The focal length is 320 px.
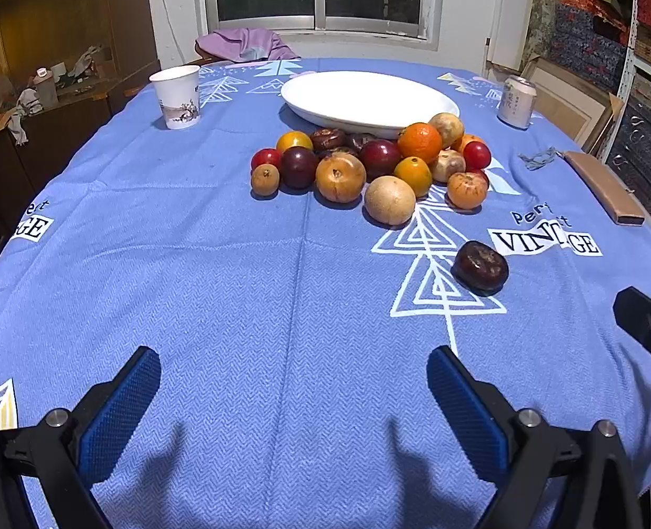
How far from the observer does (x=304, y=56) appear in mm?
1325

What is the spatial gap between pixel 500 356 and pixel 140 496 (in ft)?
0.740

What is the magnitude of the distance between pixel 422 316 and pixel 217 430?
14.2cm

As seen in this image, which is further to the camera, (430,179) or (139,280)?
(430,179)

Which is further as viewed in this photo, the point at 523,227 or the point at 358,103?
the point at 358,103

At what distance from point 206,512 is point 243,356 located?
94 mm

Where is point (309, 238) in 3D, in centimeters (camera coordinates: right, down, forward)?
(-1.2, -2.0, 25.0)

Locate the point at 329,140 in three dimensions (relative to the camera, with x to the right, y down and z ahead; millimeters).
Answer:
(6, -132, 331)

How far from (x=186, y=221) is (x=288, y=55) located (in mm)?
1052

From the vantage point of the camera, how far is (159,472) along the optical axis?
0.125 meters

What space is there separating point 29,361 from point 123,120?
431 millimetres

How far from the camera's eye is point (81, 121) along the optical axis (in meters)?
0.865

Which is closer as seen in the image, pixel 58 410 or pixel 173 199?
pixel 58 410

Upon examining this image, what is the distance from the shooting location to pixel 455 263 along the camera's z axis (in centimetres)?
22.5

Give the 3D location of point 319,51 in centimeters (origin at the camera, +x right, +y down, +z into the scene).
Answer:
(-0.6, -101.6, 131.0)

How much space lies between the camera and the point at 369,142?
0.999ft

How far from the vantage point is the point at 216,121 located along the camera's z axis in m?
0.412

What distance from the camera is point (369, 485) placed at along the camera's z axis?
0.131 meters

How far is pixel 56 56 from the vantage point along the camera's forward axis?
947 millimetres

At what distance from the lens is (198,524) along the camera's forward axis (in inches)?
4.30

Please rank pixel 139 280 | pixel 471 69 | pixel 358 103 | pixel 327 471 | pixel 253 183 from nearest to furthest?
1. pixel 327 471
2. pixel 139 280
3. pixel 253 183
4. pixel 358 103
5. pixel 471 69

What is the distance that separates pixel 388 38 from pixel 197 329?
162.2cm

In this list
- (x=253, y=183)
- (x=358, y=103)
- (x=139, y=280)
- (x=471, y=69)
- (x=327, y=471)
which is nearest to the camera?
(x=327, y=471)
